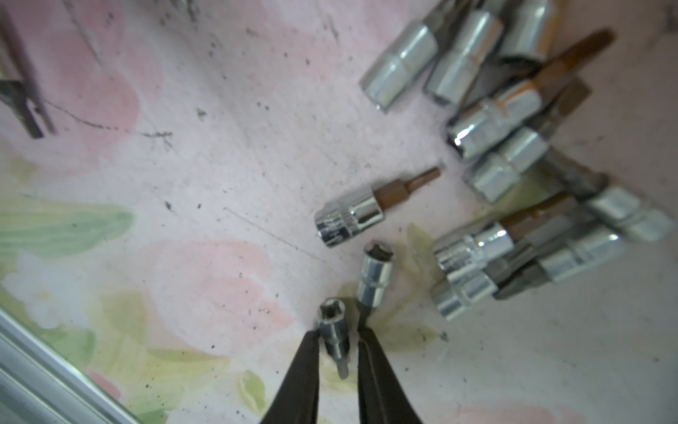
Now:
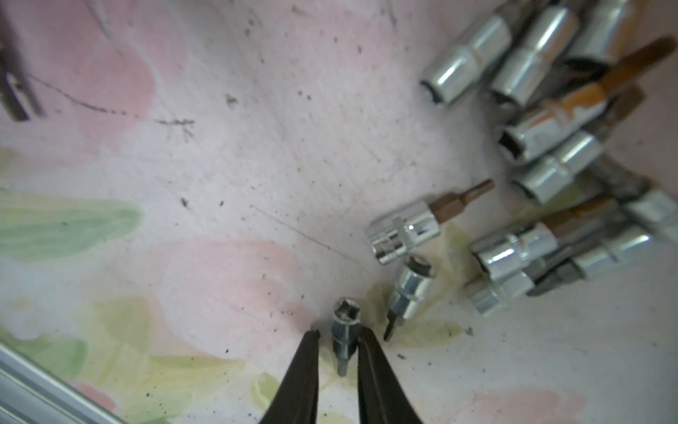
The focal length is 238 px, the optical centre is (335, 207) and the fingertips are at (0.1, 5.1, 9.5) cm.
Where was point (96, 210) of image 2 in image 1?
[98, 213]
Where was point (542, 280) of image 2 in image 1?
[507, 283]
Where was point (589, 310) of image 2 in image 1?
[571, 317]
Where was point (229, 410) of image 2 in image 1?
[219, 406]
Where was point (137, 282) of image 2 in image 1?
[133, 278]
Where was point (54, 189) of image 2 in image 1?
[65, 195]
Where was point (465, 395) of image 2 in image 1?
[448, 406]
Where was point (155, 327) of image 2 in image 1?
[150, 321]
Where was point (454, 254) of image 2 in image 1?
[419, 255]
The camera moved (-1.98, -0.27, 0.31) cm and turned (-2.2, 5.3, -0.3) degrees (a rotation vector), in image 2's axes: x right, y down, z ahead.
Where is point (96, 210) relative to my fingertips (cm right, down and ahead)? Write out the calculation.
Same point in image 1: (98, 213)
Lens distortion: small
With the camera's turn undone = (98, 213) rotated by (2.2, -5.3, 0.3) degrees = (50, 203)
Parallax in x = 50 - 96 = -46 px
Pixels from centre = 50 - 335 = -285 px
Depth = (focal length · move right - pixels from centre · move ahead) / parallax = (238 · (-1.98) - (-285) · 0.31) / (-46) = (-471.24 - (-88.35)) / (-46) = -382.89 / (-46) = 8.3 cm
Right of the camera = (x - centre x) · depth / focal length = (96 - 335) · 8.3 / 238 = -8.3 cm
Down from the camera = (y - centre y) · depth / focal length = (210 - 207) · 8.3 / 238 = 0.1 cm
From the fingertips = (right, down, depth) - fingertips = (-8.3, 0.1, 8.3) - (0.1, 5.1, 9.5) = (-8.4, -5.0, -1.2) cm
Between the fingers? no
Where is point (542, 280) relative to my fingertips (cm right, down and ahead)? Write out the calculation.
Same point in image 1: (507, 283)
Lens distortion: small
With the camera's turn undone = (507, 283) rotated by (2.2, -5.3, 0.3) degrees = (474, 270)
Parallax in x = 474 - 542 = -68 px
Pixels from centre = 474 - 335 = 139 px
Depth = (focal length · move right - pixels from centre · move ahead) / parallax = (238 · (-1.98) - 139 · 0.31) / (-68) = (-471.24 - 43.09) / (-68) = -514.33 / (-68) = 7.6 cm
Right of the camera = (x - centre x) · depth / focal length = (542 - 335) · 7.6 / 238 = 6.6 cm
Down from the camera = (y - centre y) · depth / focal length = (280 - 207) · 7.6 / 238 = 2.3 cm
From the fingertips = (right, down, depth) - fingertips = (6.6, 2.3, 7.6) - (0.1, 5.1, 9.5) = (6.5, -2.8, -1.9) cm
Between the fingers? no
